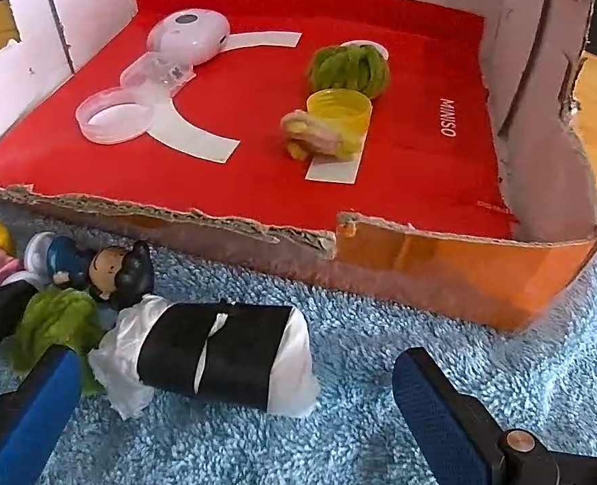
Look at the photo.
camera-to-pink gadget at (186, 35) minus camera-to-black-and-white roll at (225, 359)?
Options: 4.3 in | 8.8 in | 2.2 in | 17.6 in

4.3 in

Can you tell how much farther the camera is from the yellow cup at (341, 107) than from the torn cardboard box at (442, 270)?
Options: 10.3 in | 3.3 in | 5.8 in | 18.4 in

3.3 in

How far off is pixel (167, 428) from whoever took this picture?
Options: 3.0 in | 4.5 in | 2.0 in

4.5 in

